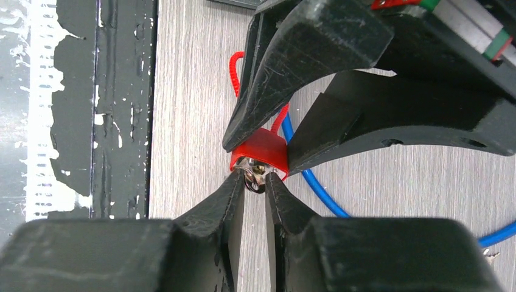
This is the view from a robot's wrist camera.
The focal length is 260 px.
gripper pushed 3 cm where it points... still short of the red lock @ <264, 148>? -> no
